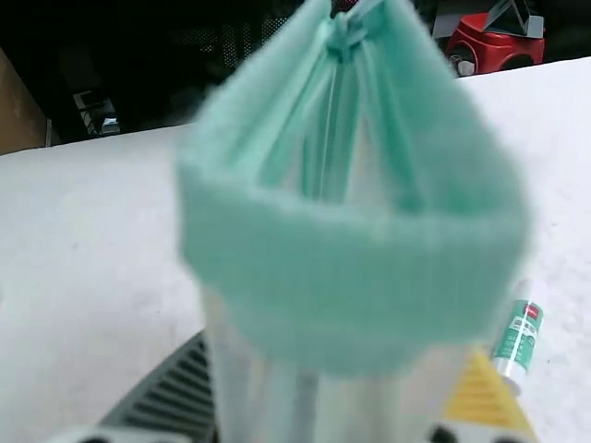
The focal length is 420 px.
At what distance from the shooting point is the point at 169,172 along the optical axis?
0.403 meters

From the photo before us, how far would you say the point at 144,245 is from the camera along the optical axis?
0.333m

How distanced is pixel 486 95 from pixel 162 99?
43.4 centimetres

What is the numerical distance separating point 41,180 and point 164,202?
0.422 feet

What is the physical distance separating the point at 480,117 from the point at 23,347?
1.546ft

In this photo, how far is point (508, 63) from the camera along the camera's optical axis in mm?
1687

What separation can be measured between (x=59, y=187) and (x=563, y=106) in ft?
1.796

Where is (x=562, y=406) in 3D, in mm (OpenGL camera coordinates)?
(150, -103, -234)

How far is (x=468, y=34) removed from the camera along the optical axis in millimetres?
1686

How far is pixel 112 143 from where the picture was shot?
44.0 centimetres

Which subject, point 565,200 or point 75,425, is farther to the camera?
point 565,200

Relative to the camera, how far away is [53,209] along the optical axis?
14.43 inches

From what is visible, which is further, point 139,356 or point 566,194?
point 566,194

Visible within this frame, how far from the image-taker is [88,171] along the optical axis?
0.406 m

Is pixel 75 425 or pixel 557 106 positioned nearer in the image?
pixel 75 425

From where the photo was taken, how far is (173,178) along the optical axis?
39.5 cm

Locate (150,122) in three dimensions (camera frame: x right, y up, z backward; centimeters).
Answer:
(-22.1, 15.2, -63.3)

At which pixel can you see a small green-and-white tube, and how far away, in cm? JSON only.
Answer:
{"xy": [514, 337], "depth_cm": 25.8}
